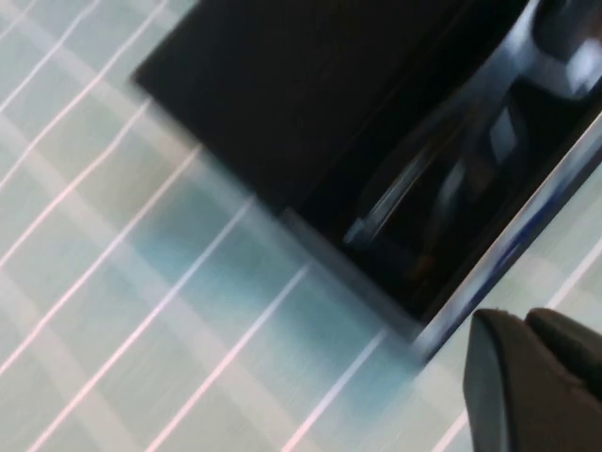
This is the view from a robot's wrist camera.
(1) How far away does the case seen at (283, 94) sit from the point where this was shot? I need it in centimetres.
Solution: about 20.1 cm
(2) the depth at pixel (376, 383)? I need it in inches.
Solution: about 8.2 in
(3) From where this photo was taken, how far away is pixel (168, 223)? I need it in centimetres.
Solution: about 26.7 cm
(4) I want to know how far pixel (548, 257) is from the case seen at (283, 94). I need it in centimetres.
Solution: about 10.9 cm
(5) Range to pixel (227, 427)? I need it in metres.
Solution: about 0.222 m
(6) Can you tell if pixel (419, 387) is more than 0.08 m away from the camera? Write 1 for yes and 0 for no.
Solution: 1
